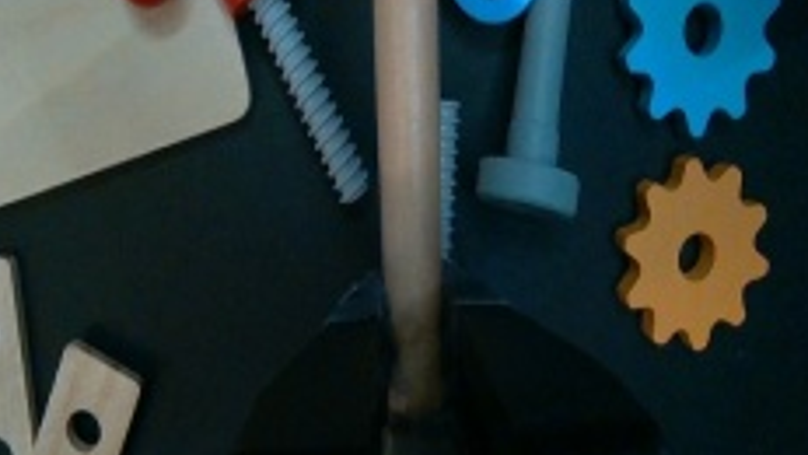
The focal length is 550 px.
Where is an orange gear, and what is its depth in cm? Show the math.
Pixel: (697, 211)
Opposite edges: (627, 253), (757, 253)
Apparent size = 757 - 627 = 130 px
Physical size ≈ 5.0 cm
Distance from the camera = focal length · physical size / apparent size = 550 · 5.0 / 130 = 21.2 cm
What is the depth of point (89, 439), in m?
0.216
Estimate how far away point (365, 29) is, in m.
0.200
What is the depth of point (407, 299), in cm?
12.5
